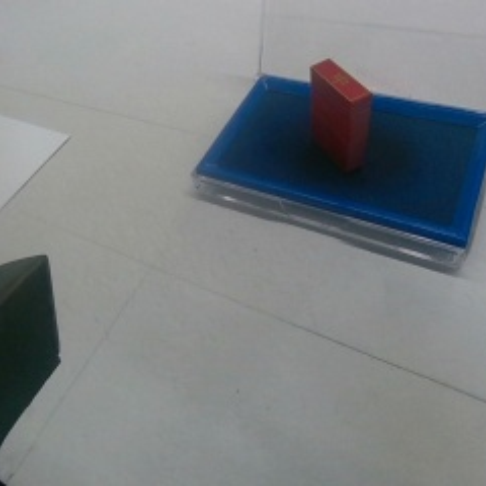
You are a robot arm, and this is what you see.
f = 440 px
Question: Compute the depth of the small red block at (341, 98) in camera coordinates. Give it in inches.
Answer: 7.5 in

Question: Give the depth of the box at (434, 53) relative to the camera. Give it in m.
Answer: 0.278 m

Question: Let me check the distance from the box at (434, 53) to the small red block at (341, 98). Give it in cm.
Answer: 13.2 cm

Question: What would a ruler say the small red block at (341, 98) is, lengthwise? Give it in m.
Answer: 0.045 m

